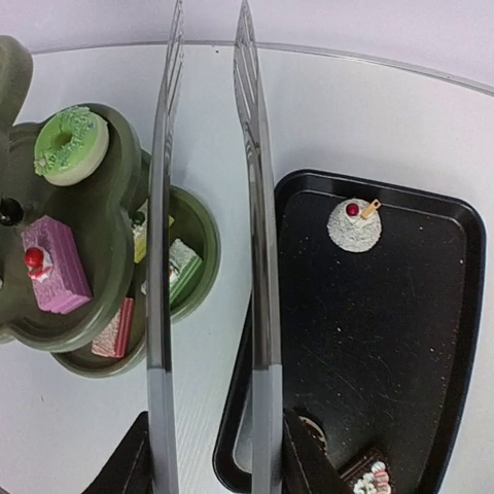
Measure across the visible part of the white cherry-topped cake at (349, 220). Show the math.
Physical size ≈ 5.6 cm
Edge pixels: (335, 206), (374, 245)
Size in pixels = √((374 − 335)² + (245 − 206)²) = 55 px
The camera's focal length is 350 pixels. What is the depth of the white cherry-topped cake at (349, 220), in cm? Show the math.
Depth = focal length × physical size / size in pixels = 350 × 5.6 / 55 = 35.6 cm
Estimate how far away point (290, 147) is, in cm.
39.7
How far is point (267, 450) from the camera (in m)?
0.073
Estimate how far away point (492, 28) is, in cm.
29.0
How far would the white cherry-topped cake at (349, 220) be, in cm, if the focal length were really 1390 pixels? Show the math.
Depth = focal length × physical size / size in pixels = 1390 × 5.6 / 55 = 141.5 cm
